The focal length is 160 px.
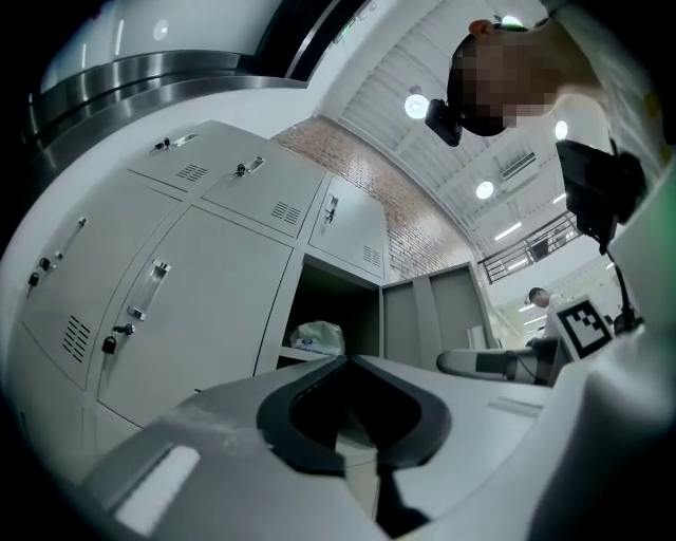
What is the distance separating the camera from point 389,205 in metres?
1.761

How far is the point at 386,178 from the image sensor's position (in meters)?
2.236

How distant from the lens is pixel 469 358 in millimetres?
130

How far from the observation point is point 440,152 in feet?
9.856

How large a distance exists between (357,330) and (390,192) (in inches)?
82.14

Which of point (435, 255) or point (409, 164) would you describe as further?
point (409, 164)

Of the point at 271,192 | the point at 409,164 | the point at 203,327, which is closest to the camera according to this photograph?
the point at 203,327

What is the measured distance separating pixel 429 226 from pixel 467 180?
9.850ft

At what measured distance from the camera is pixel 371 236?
0.552m

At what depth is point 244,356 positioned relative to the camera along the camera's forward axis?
0.219 metres

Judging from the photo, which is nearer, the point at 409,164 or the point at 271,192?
the point at 271,192

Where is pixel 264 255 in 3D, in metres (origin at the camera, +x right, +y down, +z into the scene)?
(-0.159, -0.037, 0.315)

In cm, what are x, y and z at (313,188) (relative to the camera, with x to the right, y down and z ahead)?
(-9.2, -28.7, 50.1)

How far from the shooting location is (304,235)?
1.299ft

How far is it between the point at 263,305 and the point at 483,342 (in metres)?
0.428

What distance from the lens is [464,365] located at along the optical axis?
0.132 metres

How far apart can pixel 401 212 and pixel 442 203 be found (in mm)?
3083

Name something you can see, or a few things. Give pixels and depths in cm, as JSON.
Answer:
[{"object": "bag", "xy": [317, 336], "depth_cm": 40.1}]
